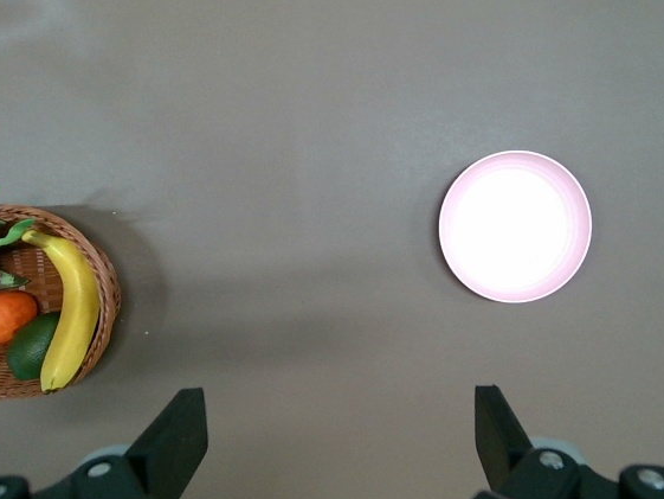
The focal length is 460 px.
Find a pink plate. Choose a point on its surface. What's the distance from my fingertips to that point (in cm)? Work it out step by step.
Where the fingertips would meet: pixel (340, 395), depth ~ 16.4 cm
Pink plate: pixel (515, 228), depth ~ 60.6 cm
Ahead = object depth - fingertip depth = 60.6 - 16.4 = 44.2 cm
Right of the fingertips ~ 20.2 cm
Down from the fingertips ~ -6.0 cm
Straight-line distance = sqrt(ahead**2 + right**2 + down**2) = sqrt(44.2**2 + 20.2**2 + (-6.0)**2) = 49.0 cm
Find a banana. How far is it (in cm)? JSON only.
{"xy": [71, 304], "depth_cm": 56.6}
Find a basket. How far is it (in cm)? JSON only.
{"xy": [103, 286], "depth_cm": 56.1}
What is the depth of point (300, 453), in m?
0.636
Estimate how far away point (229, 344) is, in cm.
63.0
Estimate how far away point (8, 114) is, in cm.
62.1
